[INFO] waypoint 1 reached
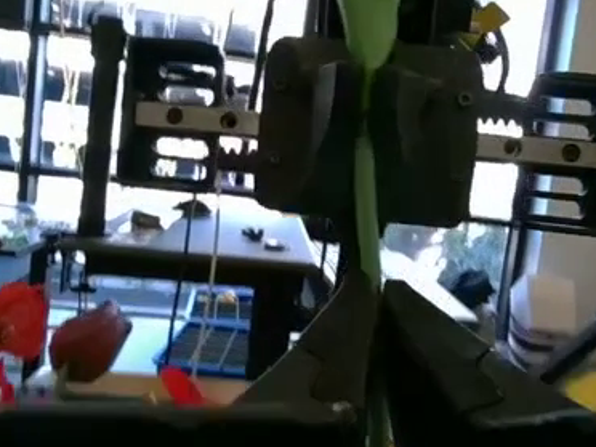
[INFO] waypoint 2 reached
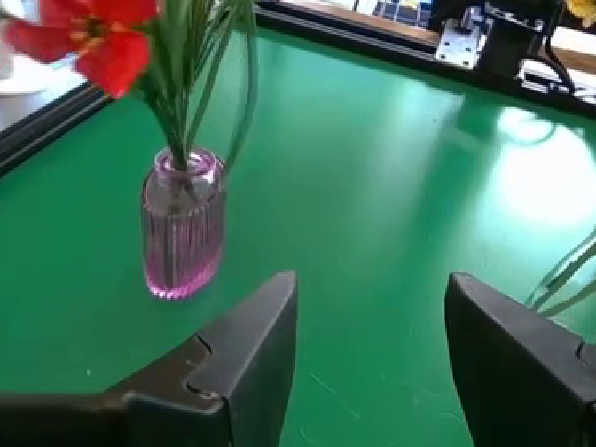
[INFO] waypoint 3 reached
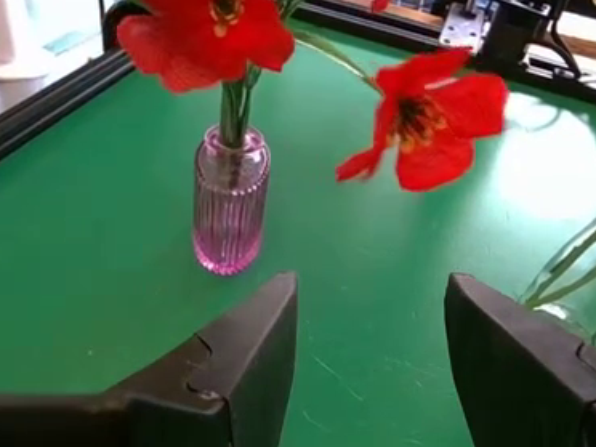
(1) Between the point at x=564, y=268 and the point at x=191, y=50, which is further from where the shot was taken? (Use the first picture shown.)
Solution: The point at x=564, y=268.
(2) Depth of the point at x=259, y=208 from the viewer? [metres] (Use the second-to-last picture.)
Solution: 0.40 metres.
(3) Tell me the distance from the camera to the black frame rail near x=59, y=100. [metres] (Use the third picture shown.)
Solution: 0.43 metres.
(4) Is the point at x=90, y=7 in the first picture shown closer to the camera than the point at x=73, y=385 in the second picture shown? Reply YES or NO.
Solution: NO.
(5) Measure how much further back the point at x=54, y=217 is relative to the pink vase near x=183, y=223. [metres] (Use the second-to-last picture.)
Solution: 0.07 metres.
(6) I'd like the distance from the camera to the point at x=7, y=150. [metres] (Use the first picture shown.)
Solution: 2.58 metres.
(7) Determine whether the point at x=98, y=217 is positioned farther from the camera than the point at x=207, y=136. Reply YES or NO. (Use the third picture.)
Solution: YES.
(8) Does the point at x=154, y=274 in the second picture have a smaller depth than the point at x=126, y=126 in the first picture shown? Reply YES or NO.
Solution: NO.
